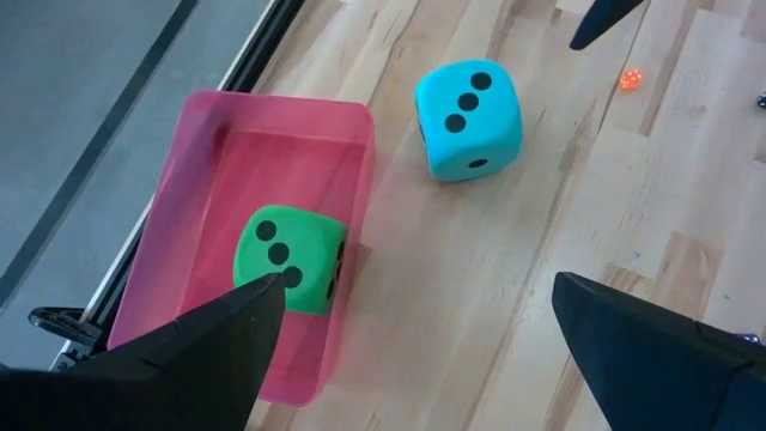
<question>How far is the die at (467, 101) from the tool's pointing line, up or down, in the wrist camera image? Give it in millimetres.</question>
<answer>38 up</answer>
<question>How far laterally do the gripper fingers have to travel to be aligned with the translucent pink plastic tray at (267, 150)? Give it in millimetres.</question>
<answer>139 left</answer>
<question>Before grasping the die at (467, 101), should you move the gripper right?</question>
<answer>Yes.</answer>
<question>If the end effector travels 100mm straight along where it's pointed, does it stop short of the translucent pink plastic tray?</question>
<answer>Yes.</answer>
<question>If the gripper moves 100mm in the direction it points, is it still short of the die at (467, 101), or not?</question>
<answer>Yes.</answer>
